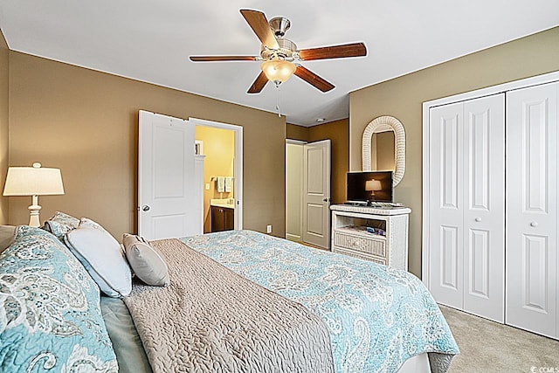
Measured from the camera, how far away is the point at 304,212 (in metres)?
6.29

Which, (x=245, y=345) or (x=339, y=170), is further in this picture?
(x=339, y=170)

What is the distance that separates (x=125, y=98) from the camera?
351cm

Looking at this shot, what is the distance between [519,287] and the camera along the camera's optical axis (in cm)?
249

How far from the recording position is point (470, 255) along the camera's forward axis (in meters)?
2.82

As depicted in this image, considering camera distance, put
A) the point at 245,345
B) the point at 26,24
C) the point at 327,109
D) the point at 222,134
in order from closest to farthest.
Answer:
1. the point at 245,345
2. the point at 26,24
3. the point at 327,109
4. the point at 222,134

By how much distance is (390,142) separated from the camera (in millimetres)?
3588

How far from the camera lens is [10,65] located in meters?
2.79

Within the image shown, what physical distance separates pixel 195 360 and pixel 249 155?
13.6 ft

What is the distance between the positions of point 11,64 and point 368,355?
154 inches

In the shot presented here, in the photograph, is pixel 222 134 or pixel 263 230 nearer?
pixel 263 230

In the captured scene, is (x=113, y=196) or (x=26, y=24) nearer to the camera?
(x=26, y=24)

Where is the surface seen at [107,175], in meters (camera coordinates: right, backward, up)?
(-2.03, -3.37, 0.13)

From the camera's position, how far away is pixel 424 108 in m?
3.17

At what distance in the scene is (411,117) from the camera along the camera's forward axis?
3.32m

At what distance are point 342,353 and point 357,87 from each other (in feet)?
11.3

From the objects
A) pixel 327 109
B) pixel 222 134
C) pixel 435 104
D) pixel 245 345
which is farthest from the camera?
pixel 222 134

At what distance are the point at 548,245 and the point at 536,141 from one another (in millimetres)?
879

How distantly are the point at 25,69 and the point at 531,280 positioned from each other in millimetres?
5130

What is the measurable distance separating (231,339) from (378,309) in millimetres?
702

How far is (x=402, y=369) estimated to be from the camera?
4.59 feet

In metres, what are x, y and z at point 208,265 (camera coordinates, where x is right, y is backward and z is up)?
(-0.43, -1.71, -0.48)

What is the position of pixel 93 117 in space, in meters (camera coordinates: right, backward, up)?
(-2.14, -3.27, 0.79)
